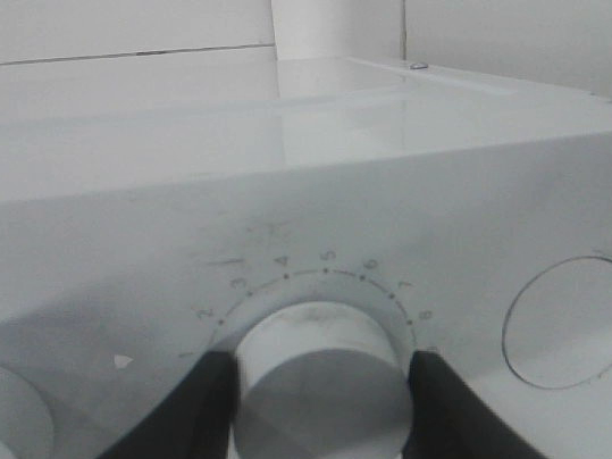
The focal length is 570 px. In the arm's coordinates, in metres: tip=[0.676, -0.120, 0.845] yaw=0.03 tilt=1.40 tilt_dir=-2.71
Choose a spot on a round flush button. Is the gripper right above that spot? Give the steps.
Round flush button: at (570, 322)
Where the gripper would land: (492, 371)
Error right in the image ≈ -0.005 m (measured parallel to the ground, though from here the point appears right of the landing spot)
Error up in the image ≈ 0.006 m
Image right, in the arm's axes = (cos(yaw), sin(yaw)) = (cos(0.03), sin(0.03)) = (1.000, 0.030)
Image up, in the arm's axes = (-sin(yaw), cos(yaw)) = (-0.030, 1.000)
Move = error right * image right + error up * image up = -0.005 * (1.000, 0.030) + 0.006 * (-0.030, 1.000) = (-0.005, 0.006) m
New position = tip + move = (0.676, -0.120) + (-0.005, 0.006) = (0.671, -0.114) m
Length of the move = sqrt((-0.005)^2 + 0.006^2) = 0.008 m
Lined up (within 0.02 m)? 0.008 < 0.02, so yes
